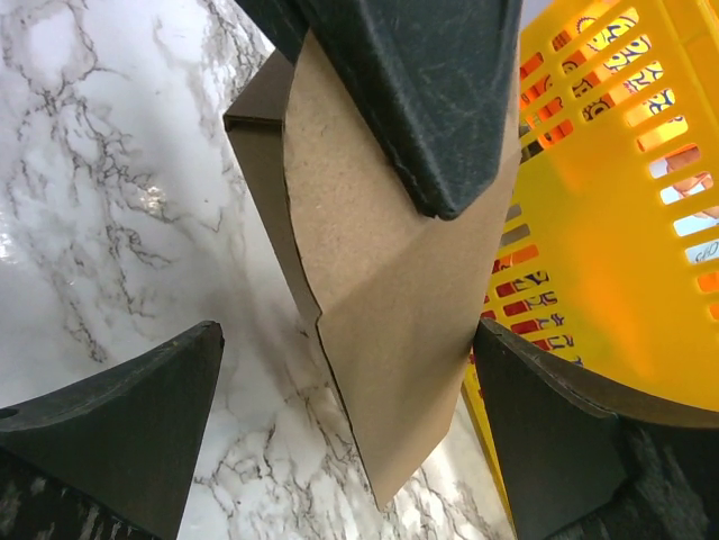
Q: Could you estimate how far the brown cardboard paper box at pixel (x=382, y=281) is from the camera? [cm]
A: Close to 7.5 cm.
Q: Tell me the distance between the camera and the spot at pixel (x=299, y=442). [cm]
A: About 25.7 cm from the camera.
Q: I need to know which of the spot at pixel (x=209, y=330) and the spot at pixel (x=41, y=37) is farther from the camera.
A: The spot at pixel (x=41, y=37) is more distant.
